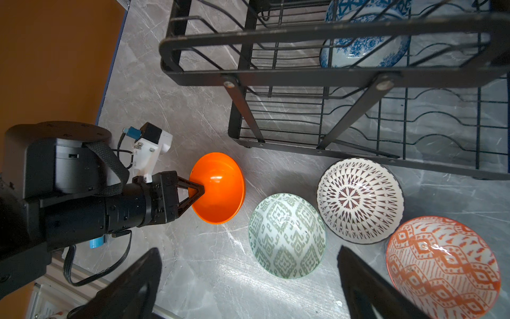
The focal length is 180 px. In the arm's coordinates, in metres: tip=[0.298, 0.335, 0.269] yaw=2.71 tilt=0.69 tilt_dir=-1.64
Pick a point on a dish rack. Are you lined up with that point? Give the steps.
Dish rack: at (303, 77)
Spot straight below the gripper: (284, 207)
Gap right in the picture ≈ 0.034 m
Gap up in the picture ≈ 0.098 m
Picture right, in the arm's axes = (cos(yaw), sin(yaw)) = (cos(2.71), sin(2.71)) = (-0.908, 0.418)
Picture up, in the arm's axes = (-sin(yaw), cos(yaw)) = (-0.418, -0.908)
Move = gap right × picture right + gap up × picture up = 0.034 × (-0.908, 0.418) + 0.098 × (-0.418, -0.908) = (-0.072, -0.075) m
Target = tip + move = (0.298, 0.335) + (-0.072, -0.075) = (0.226, 0.260) m
Distance to move = √((-0.072)² + (-0.075)²) = 0.104 m
Lined up (within 0.02 m)? 0.104 ≥ 0.02, so no
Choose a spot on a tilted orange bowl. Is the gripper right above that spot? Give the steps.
Tilted orange bowl: at (218, 187)
Spot straight below the gripper: (284, 207)
Gap right in the picture ≈ -0.123 m
Gap up in the picture ≈ 0.033 m
Picture right, in the arm's axes = (cos(yaw), sin(yaw)) = (cos(2.71), sin(2.71)) = (-0.908, 0.418)
Picture up, in the arm's axes = (-sin(yaw), cos(yaw)) = (-0.418, -0.908)
Move = gap right × picture right + gap up × picture up = -0.123 × (-0.908, 0.418) + 0.033 × (-0.418, -0.908) = (0.098, -0.081) m
Target = tip + move = (0.298, 0.335) + (0.098, -0.081) = (0.396, 0.254) m
Distance to move = √(0.098² + (-0.081)²) = 0.127 m
Lined up (within 0.02 m)? 0.127 ≥ 0.02, so no
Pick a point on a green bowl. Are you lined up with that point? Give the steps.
Green bowl: at (287, 236)
Spot straight below the gripper: (284, 207)
Gap right in the picture ≈ 0.003 m
Gap up in the picture ≈ -0.047 m
Picture right, in the arm's axes = (cos(yaw), sin(yaw)) = (cos(2.71), sin(2.71)) = (-0.908, 0.418)
Picture up, in the arm's axes = (-sin(yaw), cos(yaw)) = (-0.418, -0.908)
Move = gap right × picture right + gap up × picture up = 0.003 × (-0.908, 0.418) + (-0.047) × (-0.418, -0.908) = (0.017, 0.044) m
Target = tip + move = (0.298, 0.335) + (0.017, 0.044) = (0.315, 0.379) m
Distance to move = √(0.017² + 0.044²) = 0.047 m
Lined up (within 0.02 m)? 0.047 ≥ 0.02, so no
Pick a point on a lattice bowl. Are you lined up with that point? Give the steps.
Lattice bowl: at (360, 200)
Spot straight below the gripper: (284, 207)
Gap right in the picture ≈ 0.123 m
Gap up in the picture ≈ 0.013 m
Picture right, in the arm's axes = (cos(yaw), sin(yaw)) = (cos(2.71), sin(2.71)) = (-0.908, 0.418)
Picture up, in the arm's axes = (-sin(yaw), cos(yaw)) = (-0.418, -0.908)
Move = gap right × picture right + gap up × picture up = 0.123 × (-0.908, 0.418) + 0.013 × (-0.418, -0.908) = (-0.117, 0.040) m
Target = tip + move = (0.298, 0.335) + (-0.117, 0.040) = (0.181, 0.375) m
Distance to move = √((-0.117)² + 0.040²) = 0.124 m
Lined up (within 0.02 m)? 0.124 ≥ 0.02, so no
